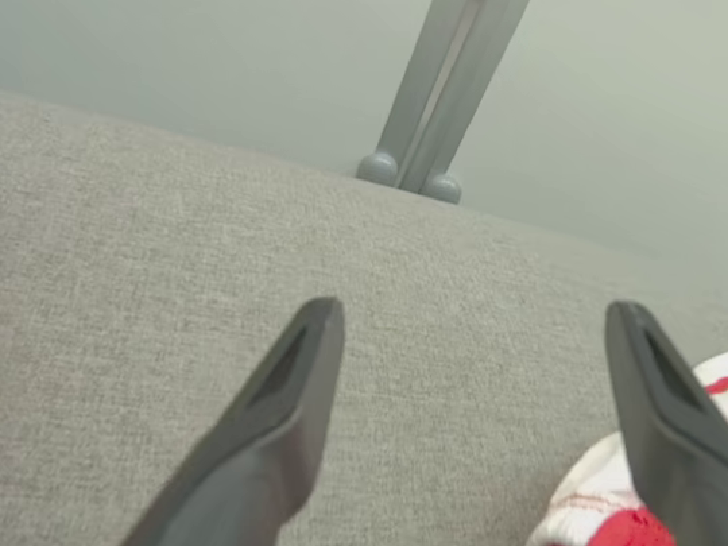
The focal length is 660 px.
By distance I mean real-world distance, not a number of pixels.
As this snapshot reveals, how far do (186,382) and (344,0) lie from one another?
45.5 cm

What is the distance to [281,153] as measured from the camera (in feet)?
2.165

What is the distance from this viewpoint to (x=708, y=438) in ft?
0.242

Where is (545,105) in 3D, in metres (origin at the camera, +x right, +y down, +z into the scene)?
(0.180, -0.166, 0.634)

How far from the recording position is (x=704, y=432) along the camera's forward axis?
7.5cm

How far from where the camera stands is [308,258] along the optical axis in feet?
0.899

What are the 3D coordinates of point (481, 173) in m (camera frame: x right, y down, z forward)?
(0.125, -0.105, 0.679)

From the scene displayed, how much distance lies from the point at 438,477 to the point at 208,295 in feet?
0.331

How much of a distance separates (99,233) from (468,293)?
149mm

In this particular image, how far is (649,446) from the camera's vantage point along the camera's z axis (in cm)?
8.1

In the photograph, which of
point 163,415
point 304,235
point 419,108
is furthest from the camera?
point 419,108

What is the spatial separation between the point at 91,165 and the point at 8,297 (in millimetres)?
91

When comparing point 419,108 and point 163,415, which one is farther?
point 419,108

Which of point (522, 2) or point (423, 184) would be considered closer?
point (522, 2)

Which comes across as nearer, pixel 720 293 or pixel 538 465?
pixel 538 465

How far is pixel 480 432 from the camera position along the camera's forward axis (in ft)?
0.737

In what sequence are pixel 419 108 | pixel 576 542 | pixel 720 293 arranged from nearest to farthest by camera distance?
pixel 576 542 < pixel 720 293 < pixel 419 108

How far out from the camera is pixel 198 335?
0.726 ft

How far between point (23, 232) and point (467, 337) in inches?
6.39

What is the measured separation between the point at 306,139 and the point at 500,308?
404 millimetres

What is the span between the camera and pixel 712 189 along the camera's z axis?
2.328 feet

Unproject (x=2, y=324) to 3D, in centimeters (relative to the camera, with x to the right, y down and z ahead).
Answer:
(-10.2, 1.5, 20.2)

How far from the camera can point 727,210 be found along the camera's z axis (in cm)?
73.1
